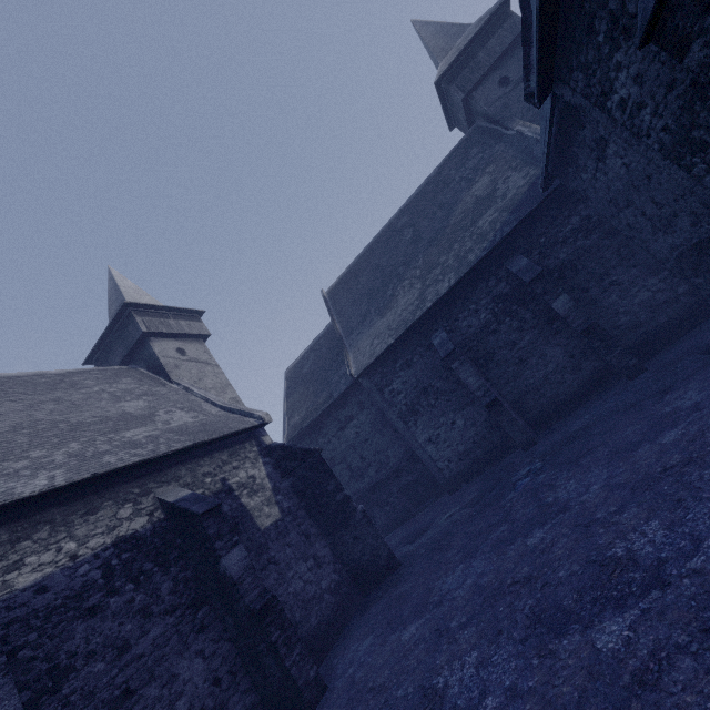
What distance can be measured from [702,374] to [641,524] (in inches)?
216

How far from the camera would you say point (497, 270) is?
14.9m

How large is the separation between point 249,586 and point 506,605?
18.7 ft

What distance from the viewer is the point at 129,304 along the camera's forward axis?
16.0 metres

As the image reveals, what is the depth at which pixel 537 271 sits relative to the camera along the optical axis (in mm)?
13250

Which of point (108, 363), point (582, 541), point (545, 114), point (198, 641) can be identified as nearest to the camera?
point (582, 541)

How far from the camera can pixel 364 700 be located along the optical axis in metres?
6.46

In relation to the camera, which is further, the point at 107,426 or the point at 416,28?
the point at 416,28

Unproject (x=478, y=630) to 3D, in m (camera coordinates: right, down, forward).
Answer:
(2.05, 4.57, 5.89)

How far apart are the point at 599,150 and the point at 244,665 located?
1550 cm

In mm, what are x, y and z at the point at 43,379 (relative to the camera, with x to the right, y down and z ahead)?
(-11190, 898, 12766)

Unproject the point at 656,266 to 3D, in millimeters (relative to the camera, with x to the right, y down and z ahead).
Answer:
(10665, -3123, 12570)

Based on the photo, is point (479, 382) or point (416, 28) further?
point (416, 28)

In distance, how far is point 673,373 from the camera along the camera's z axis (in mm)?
9891

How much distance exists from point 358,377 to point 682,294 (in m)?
12.9

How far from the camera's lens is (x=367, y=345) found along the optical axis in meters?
18.0

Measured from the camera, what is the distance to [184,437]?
1101cm

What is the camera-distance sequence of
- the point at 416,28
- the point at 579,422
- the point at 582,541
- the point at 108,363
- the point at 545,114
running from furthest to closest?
the point at 416,28 > the point at 108,363 > the point at 579,422 > the point at 545,114 > the point at 582,541

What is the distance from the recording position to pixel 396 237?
1972 cm

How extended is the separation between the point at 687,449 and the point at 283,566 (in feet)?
33.3

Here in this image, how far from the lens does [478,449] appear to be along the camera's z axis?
15461mm

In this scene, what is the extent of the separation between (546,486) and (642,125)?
8.07 meters

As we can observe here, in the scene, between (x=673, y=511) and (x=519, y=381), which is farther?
(x=519, y=381)
